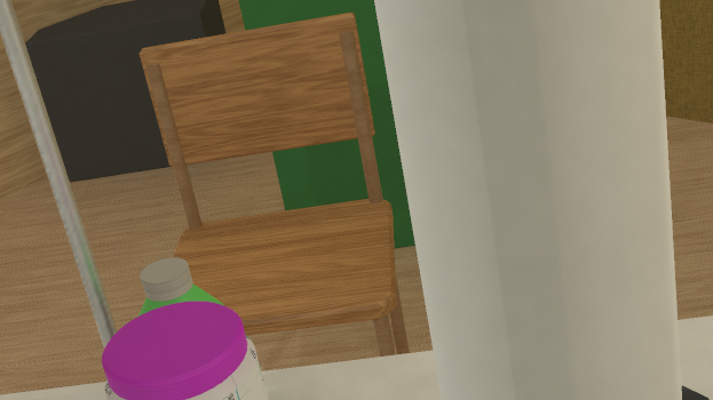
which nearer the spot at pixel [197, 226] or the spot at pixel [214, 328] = The spot at pixel [214, 328].
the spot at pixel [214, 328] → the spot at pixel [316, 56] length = 141 cm.
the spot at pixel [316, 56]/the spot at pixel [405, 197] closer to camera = The spot at pixel [316, 56].
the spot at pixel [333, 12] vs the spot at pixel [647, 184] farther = The spot at pixel [333, 12].
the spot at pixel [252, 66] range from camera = 190 cm.
